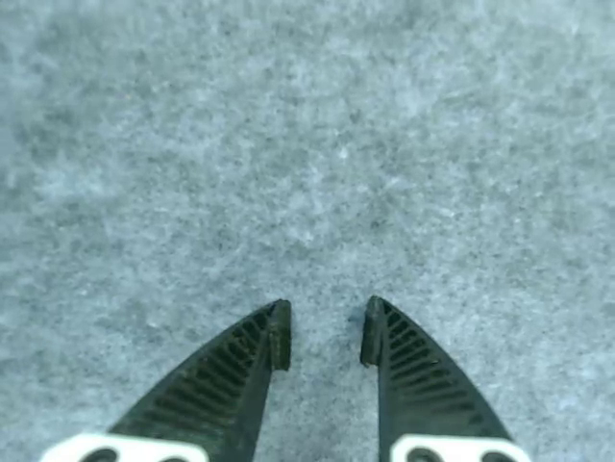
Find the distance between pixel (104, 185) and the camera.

11.3 cm.

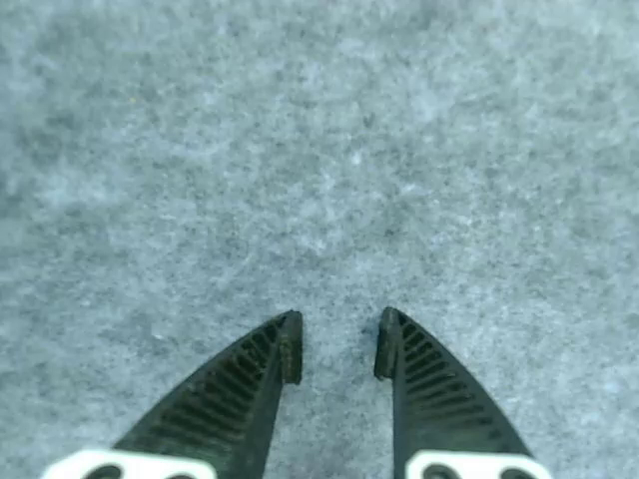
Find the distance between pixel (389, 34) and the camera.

11.5 cm.

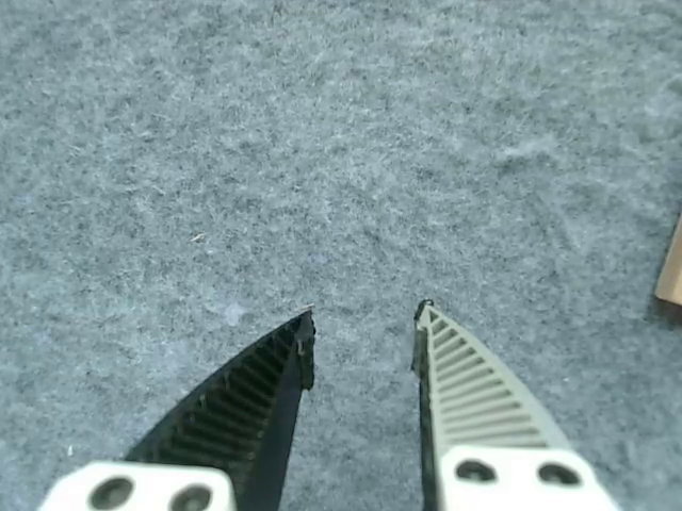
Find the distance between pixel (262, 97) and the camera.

14.7 cm.

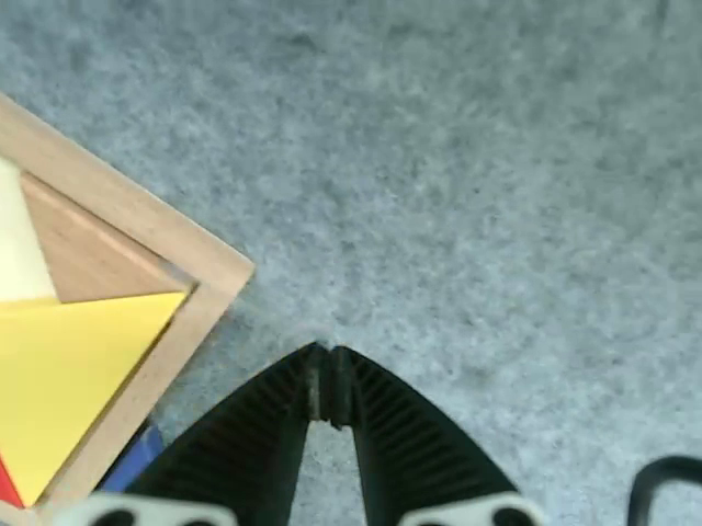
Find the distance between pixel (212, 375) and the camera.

14.9 cm.

